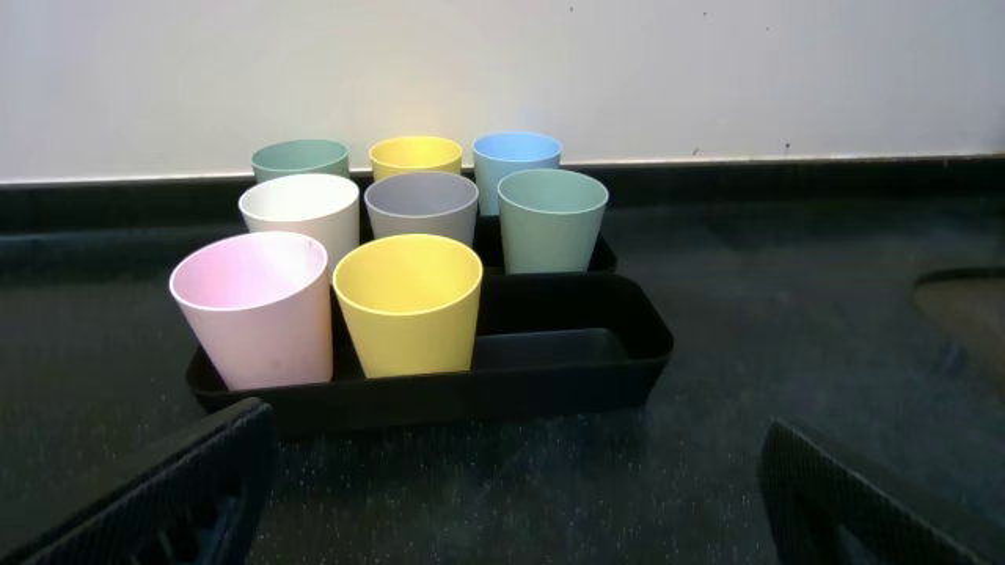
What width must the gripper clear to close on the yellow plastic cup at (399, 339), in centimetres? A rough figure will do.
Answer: The width of the yellow plastic cup at (399, 339) is 7 cm.
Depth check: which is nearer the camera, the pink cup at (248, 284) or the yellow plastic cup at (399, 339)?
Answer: Comparing the pink cup at (248, 284) and the yellow plastic cup at (399, 339), the smaller distance from the camera belongs to the yellow plastic cup.
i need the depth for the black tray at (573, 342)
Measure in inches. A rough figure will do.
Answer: Relative to the camera, the black tray at (573, 342) sits at a depth of 14 in.
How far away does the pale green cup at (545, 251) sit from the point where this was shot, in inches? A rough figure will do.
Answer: In camera coordinates, the pale green cup at (545, 251) has a depth of 14 in.
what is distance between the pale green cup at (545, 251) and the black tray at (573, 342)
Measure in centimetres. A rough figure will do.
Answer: A string stretched from the pale green cup at (545, 251) to the black tray at (573, 342) would measure 7 cm.
